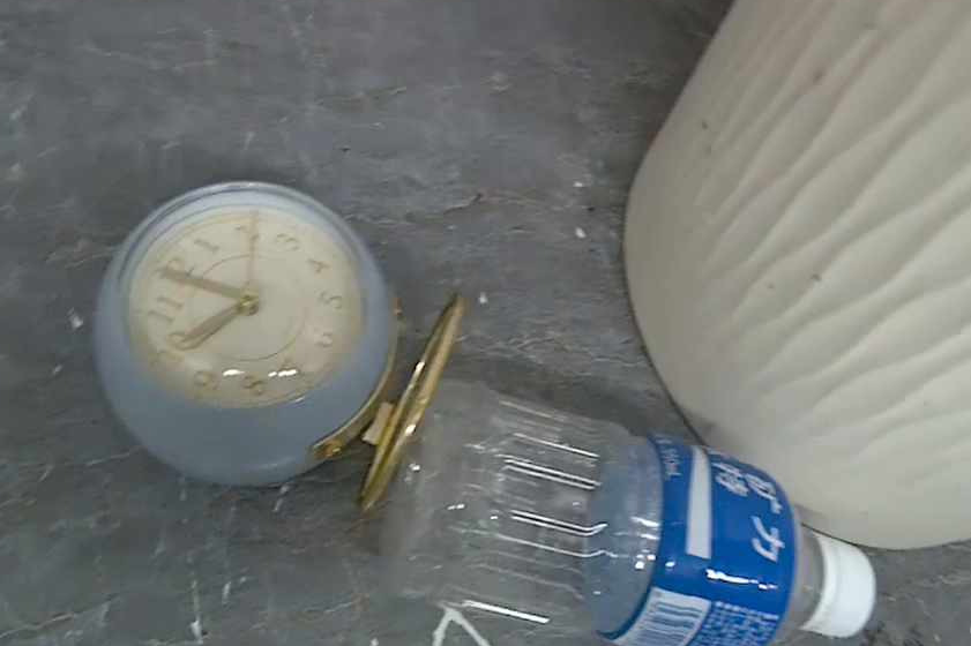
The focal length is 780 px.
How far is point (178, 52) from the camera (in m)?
0.314
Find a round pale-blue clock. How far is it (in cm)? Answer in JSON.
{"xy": [238, 329], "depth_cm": 22.8}
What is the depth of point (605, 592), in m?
0.228
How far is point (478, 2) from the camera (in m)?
0.379
